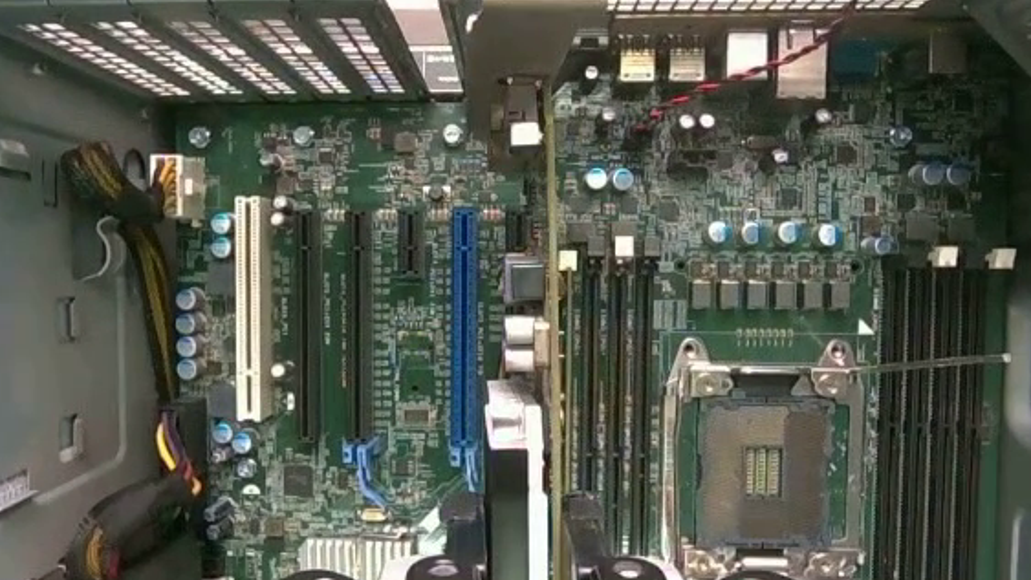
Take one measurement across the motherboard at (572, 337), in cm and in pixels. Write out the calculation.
Physical span ≈ 31.7 cm
Opposite edges: (180, 337), (1000, 337)
Apparent span = 1000 - 180 = 820 px
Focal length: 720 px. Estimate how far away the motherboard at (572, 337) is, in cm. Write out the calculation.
Depth = focal length * physical span / apparent span = 720 * 31.7 / 820 = 27.8 cm
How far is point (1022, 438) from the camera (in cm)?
26.7
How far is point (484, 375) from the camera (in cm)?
28.2
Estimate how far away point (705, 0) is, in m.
0.23
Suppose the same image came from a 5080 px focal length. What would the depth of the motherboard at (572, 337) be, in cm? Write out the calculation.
Depth = focal length * physical span / apparent span = 5080 * 31.7 / 820 = 196.4 cm
